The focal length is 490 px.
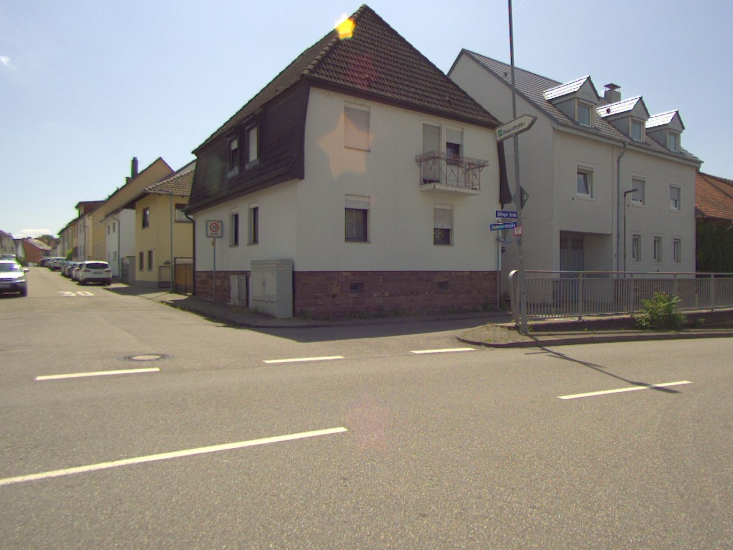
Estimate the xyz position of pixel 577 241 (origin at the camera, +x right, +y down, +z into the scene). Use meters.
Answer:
(10.95, -1.65, 25.39)

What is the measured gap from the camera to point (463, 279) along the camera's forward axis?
18.6 metres

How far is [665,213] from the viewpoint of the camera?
1076 inches

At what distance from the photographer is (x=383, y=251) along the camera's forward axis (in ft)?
53.9

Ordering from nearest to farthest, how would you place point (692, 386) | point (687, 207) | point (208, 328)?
1. point (692, 386)
2. point (208, 328)
3. point (687, 207)

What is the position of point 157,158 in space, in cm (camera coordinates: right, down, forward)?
(-2099, -1120, 4984)

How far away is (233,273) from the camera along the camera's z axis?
17.7m

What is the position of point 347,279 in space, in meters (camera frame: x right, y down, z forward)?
(-0.61, 0.12, 15.70)

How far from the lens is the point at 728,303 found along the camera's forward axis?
19.1 m

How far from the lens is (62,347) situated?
8.72 metres

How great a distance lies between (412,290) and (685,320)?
922 centimetres

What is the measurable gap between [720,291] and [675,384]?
554 inches

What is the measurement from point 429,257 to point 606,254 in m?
11.8

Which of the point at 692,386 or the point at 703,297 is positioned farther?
the point at 703,297

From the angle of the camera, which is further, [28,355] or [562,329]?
[562,329]

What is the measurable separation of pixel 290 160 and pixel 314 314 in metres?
4.43

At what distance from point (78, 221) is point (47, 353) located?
67.6 meters

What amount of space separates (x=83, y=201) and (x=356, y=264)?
67117 mm

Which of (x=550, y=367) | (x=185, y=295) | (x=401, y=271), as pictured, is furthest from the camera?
(x=185, y=295)

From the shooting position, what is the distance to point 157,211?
98.3 feet

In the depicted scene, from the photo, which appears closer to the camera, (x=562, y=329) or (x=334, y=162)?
(x=562, y=329)

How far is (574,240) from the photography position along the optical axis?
25170mm

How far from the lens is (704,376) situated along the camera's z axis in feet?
24.9
